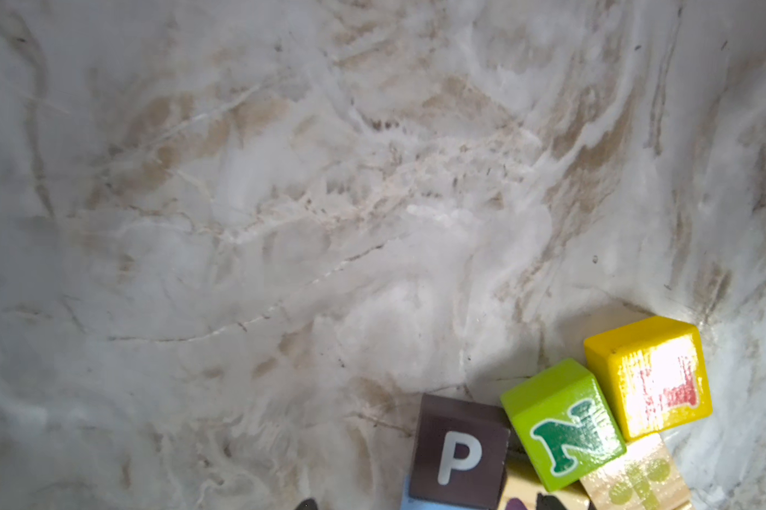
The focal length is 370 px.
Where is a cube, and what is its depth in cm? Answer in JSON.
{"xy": [462, 430], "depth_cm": 12.0}
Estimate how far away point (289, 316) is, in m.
0.13
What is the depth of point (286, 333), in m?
0.13
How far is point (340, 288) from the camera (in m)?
0.13
